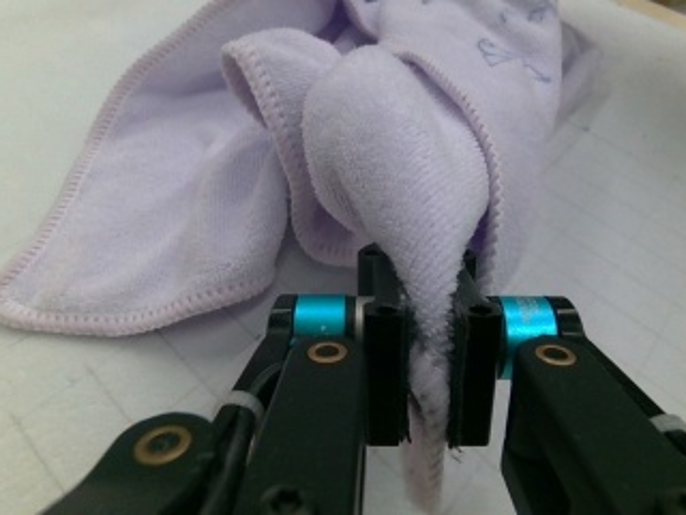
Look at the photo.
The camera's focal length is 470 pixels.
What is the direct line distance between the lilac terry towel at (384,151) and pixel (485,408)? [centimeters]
5.3 cm
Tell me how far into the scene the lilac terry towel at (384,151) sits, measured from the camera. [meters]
0.094 m
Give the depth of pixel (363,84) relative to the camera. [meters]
0.096 m
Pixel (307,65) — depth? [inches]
4.5 in
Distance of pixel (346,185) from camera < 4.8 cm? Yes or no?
no
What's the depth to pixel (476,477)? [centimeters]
12.3 cm
